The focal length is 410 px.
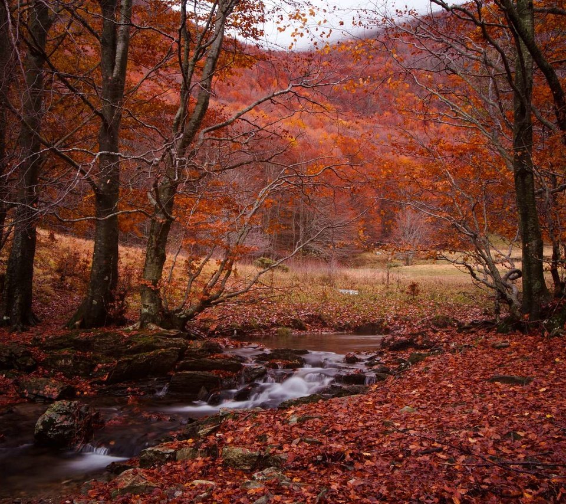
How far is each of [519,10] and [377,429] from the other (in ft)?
25.1

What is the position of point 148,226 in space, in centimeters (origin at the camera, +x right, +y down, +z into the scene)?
(-1000, -190, 3050)

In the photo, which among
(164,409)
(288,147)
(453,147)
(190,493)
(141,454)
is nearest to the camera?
(190,493)

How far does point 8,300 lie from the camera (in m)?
10.3

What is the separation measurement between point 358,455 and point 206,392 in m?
4.77

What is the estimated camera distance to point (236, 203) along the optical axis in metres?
10.8

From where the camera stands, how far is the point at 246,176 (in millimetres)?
27734

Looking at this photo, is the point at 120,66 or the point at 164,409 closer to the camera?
the point at 164,409

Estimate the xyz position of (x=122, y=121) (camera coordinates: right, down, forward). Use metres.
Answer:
(-4.94, -4.01, 12.69)

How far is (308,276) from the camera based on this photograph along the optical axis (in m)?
23.6

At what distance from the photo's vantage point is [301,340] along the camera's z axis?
14.1m

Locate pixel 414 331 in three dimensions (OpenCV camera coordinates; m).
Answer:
(4.14, 2.52, 12.98)

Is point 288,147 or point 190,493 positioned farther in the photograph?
point 288,147

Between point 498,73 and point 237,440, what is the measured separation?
9040mm

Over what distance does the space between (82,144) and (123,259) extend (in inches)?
355

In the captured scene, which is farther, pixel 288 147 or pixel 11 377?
pixel 288 147

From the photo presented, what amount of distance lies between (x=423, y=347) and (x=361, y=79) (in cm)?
692

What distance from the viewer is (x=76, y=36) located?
9102 mm

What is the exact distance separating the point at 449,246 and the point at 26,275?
41.1 ft

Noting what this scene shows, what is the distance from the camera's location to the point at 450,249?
11039 millimetres

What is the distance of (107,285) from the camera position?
32.5ft

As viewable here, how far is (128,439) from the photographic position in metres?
6.19

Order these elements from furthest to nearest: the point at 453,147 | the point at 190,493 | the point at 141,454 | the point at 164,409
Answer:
1. the point at 453,147
2. the point at 164,409
3. the point at 141,454
4. the point at 190,493
